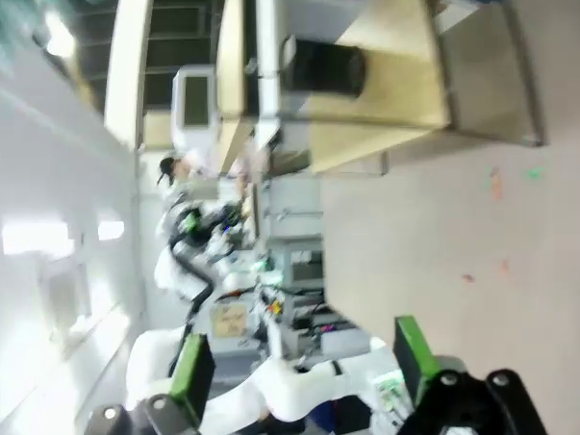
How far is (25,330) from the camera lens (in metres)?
1.812

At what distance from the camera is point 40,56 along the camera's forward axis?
1965 mm

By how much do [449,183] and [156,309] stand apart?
5656 millimetres

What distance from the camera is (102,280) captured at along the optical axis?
3.514 m

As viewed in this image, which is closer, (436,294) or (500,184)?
(500,184)

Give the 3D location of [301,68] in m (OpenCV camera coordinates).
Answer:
(0.014, -0.189, 0.412)

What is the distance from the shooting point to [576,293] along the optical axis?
281 millimetres

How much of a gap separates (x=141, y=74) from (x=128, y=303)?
350.0 cm

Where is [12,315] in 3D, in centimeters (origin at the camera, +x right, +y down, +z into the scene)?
(-182.6, 62.4, 167.7)

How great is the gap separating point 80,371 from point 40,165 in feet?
6.138

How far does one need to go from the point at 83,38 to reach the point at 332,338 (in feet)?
18.420

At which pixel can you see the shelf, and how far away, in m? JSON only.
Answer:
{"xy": [388, 74], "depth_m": 0.367}

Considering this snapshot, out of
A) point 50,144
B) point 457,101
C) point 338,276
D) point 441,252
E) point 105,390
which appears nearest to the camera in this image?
point 457,101

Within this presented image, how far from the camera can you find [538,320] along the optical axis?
13.18 inches

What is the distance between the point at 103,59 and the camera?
4.534m

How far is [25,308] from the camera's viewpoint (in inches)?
73.20

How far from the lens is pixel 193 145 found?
52.3 cm

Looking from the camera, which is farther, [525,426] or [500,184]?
[500,184]
